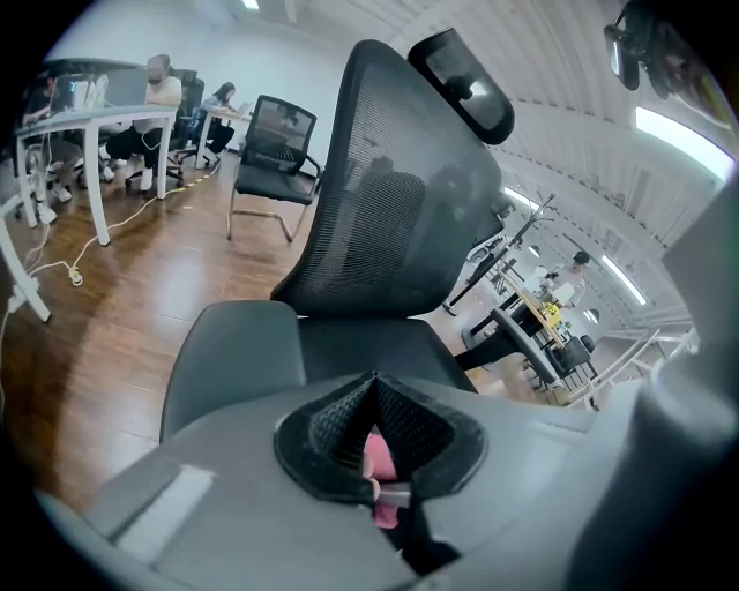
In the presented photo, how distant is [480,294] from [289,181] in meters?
3.511

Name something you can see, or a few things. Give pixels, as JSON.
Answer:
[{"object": "mesh backrest", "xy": [393, 195]}]

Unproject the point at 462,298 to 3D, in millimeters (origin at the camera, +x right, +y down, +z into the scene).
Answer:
(1431, 91, 2546)

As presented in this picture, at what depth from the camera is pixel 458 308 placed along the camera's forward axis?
85.79 inches

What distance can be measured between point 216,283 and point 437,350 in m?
1.030

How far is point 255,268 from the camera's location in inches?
36.18

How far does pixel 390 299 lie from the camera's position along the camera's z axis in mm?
423

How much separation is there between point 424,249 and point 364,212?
0.576 feet

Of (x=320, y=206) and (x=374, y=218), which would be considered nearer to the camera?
(x=320, y=206)

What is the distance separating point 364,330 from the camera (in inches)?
16.14

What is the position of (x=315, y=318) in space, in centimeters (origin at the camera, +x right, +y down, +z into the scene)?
(-12.0, 5.6, 36.9)

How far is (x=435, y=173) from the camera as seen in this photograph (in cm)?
30.0

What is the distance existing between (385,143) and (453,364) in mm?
545

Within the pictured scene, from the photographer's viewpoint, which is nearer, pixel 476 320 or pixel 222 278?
pixel 222 278

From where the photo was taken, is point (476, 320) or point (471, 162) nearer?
point (471, 162)

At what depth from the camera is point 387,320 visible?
0.476 meters

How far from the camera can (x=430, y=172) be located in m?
0.293

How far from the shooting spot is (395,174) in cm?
26.5
